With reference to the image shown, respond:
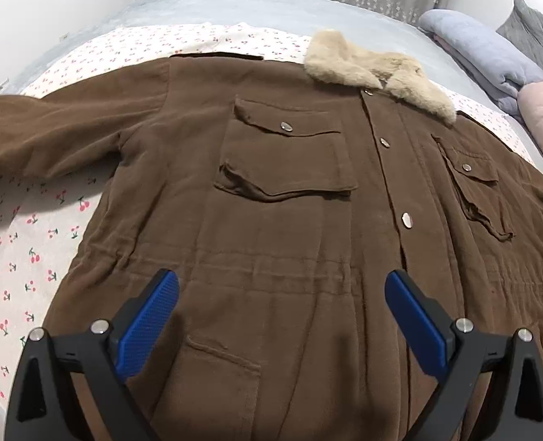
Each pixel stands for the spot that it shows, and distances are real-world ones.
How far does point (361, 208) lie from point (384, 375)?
154 millimetres

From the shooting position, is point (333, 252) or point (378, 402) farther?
point (333, 252)

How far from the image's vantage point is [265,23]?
57.4 centimetres

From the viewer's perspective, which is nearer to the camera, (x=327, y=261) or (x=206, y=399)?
(x=206, y=399)

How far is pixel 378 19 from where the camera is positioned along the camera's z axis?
0.861m

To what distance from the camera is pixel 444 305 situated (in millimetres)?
191

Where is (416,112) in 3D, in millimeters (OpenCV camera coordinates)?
(233, -173, 339)

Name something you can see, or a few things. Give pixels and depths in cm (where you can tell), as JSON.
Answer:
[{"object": "cherry-print sheet", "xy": [21, 255]}, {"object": "brown coat", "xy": [292, 205], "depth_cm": 22.9}]

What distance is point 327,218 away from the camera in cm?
22.7

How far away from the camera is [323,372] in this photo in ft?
0.511

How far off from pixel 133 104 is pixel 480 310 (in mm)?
446

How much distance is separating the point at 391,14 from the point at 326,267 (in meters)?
2.346

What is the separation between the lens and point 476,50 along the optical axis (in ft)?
2.078

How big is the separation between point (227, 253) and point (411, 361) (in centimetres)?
17.5

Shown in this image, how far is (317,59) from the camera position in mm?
354

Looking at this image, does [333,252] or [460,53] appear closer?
[333,252]

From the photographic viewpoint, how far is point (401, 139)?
0.294 m

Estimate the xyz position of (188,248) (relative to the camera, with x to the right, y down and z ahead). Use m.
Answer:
(-0.065, 0.023, 0.193)
